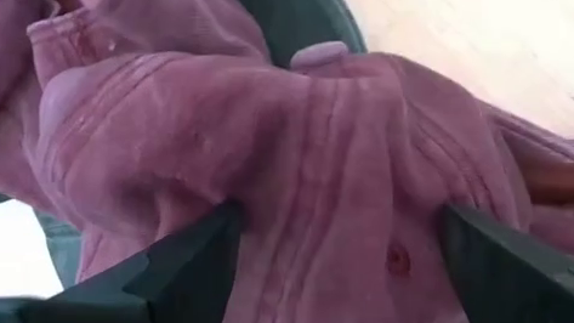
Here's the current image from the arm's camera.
What is the distance between the surface at (80, 134) and the surface at (109, 113), measured point to point (meters)? Roughly is fine.
0.01

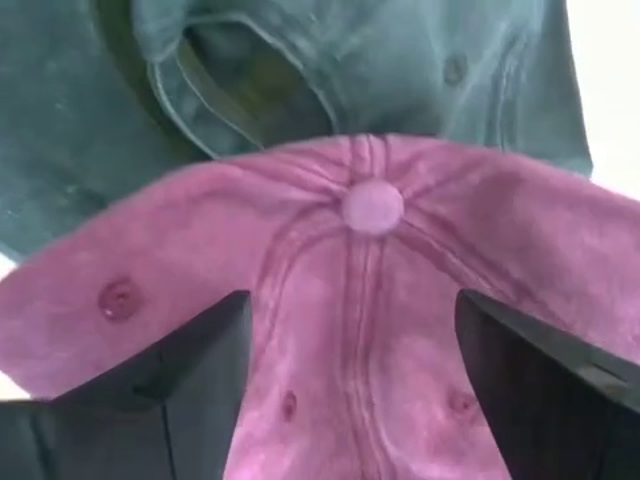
What is the distance between the green cap @ (320, 67) and the top button @ (374, 204), measured point to point (meters)? Roughly is fine.
0.05

